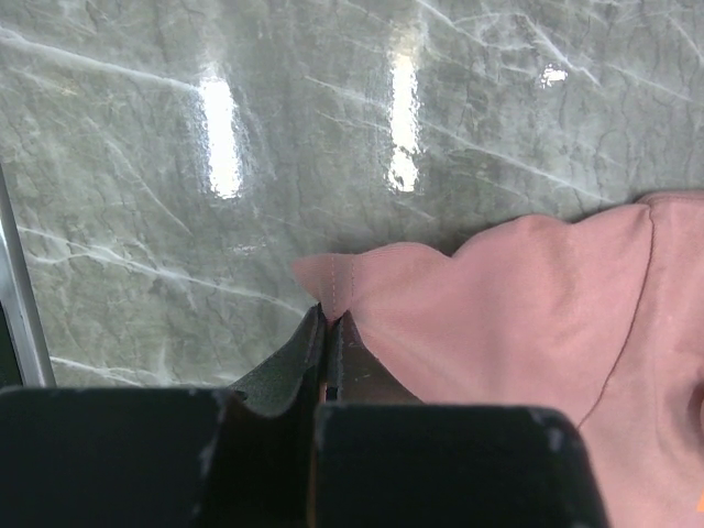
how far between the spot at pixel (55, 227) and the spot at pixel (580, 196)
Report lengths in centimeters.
Approx. 23.4 cm.
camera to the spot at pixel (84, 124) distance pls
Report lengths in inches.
Approx. 6.9 in.
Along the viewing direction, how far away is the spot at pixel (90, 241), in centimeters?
Approx. 18.8 cm.
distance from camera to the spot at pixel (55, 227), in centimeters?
Approx. 18.6 cm.
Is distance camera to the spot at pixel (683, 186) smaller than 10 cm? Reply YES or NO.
NO.
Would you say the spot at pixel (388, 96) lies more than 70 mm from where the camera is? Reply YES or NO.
YES.
